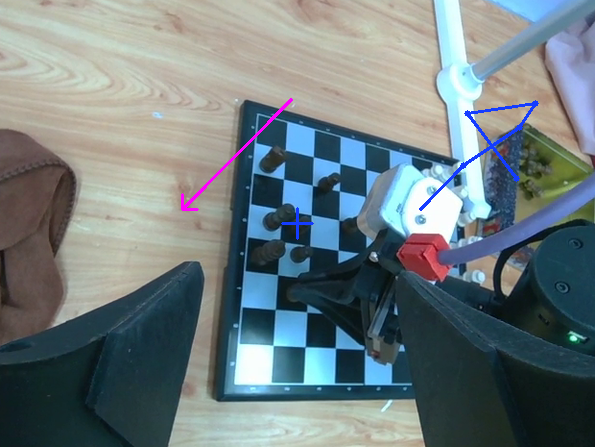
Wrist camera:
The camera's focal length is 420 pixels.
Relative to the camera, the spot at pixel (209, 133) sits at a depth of 16.0 inches.
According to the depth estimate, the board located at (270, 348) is 14.4 inches from the camera.
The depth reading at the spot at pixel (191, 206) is 15.1 inches.
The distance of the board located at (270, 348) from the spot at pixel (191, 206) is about 5.8 inches.
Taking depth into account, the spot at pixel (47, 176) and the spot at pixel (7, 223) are 1.8 inches apart.
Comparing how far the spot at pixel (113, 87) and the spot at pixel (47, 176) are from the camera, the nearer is the spot at pixel (47, 176).
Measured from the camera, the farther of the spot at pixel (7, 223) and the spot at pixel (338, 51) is the spot at pixel (338, 51).
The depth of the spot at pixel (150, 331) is 4.0 inches.
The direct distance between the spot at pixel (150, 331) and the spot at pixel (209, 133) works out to 13.0 inches.
